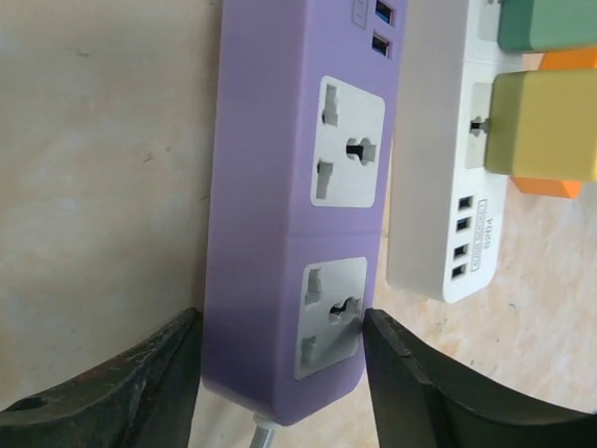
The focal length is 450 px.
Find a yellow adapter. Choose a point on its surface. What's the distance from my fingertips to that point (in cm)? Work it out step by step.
Where the fingertips would meet: pixel (286, 315), depth ≈ 14.9 cm
Yellow adapter: pixel (560, 115), depth ≈ 16.7 cm
Ahead = object depth - fingertip depth = 16.7 - 14.9 = 1.8 cm
Right of the fingertips ≈ 10.2 cm
Down from the fingertips ≈ -7.2 cm
Total distance = √(ahead² + right² + down²) = √(1.8² + 10.2² + (-7.2)²) = 12.6 cm
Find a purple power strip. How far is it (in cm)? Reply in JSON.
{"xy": [296, 42], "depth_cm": 10.3}
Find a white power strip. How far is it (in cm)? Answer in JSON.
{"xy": [446, 193], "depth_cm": 18.5}
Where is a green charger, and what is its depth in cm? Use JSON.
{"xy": [545, 25], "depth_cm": 16.4}
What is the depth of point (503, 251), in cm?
29.9
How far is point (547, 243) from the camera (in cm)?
34.7
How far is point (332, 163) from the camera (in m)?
0.115
